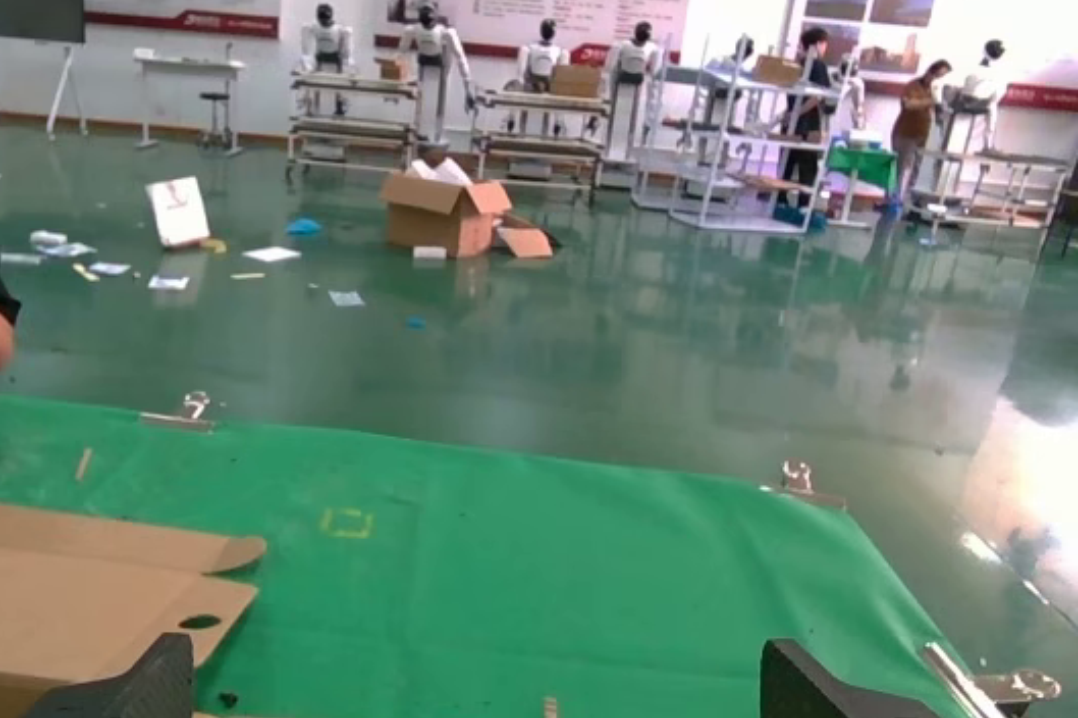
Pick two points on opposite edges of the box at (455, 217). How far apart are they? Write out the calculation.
Actual size ≈ 59.0 cm
Endpoints: (388, 211), (493, 221)
Size in pixels = √((493 − 388)² + (221 − 211)²) = 105 px
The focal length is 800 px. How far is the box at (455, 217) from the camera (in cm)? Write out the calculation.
Depth = focal length × actual size / size in pixels = 800 × 59.0 / 105 = 449.5 cm
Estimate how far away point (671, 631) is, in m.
0.547
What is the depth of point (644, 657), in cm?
51.7
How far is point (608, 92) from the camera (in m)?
5.891
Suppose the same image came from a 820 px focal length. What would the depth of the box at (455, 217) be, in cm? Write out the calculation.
Depth = focal length × actual size / size in pixels = 820 × 59.0 / 105 = 460.8 cm
